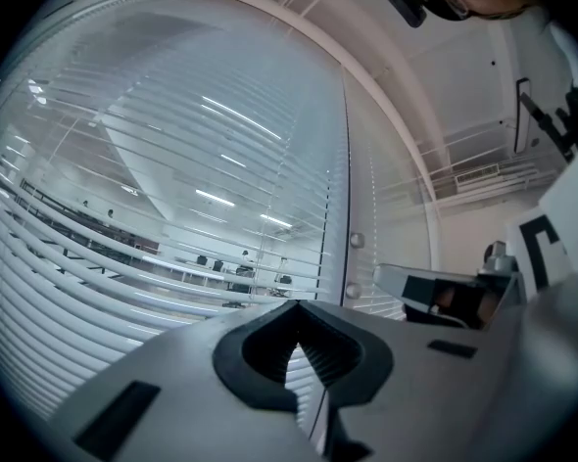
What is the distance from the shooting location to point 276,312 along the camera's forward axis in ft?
0.28

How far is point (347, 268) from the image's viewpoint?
0.918ft

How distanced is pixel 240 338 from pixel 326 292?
0.703 feet

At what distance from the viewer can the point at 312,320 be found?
84 millimetres

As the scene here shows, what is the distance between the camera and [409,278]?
9.3 cm

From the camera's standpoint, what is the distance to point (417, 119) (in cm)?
163.1

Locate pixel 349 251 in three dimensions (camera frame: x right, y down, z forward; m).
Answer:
(0.120, 0.041, 0.282)

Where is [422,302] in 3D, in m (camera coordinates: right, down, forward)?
(0.096, 0.054, 0.079)

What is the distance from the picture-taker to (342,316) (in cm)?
7.6

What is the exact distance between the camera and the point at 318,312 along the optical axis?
0.276ft

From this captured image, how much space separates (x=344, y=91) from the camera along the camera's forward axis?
487 mm

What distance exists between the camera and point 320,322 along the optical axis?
76 mm

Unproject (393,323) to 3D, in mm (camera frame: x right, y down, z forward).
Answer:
(54, 49, 60)
